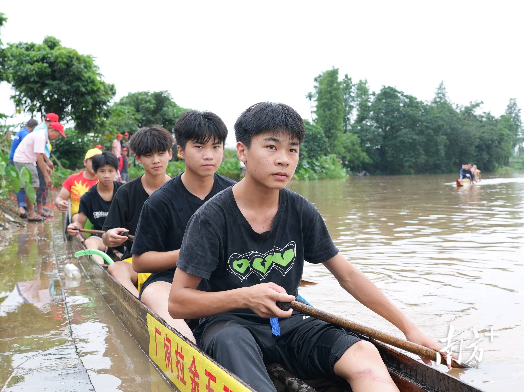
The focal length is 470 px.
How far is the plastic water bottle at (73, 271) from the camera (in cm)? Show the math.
Endpoints: (64, 270), (79, 270)
Physical span ≈ 16.6 cm
Span in the image = 79 - 64 = 15 px
Depth = focal length * physical span / span in the image = 470 * 16.6 / 15 = 520.1 cm
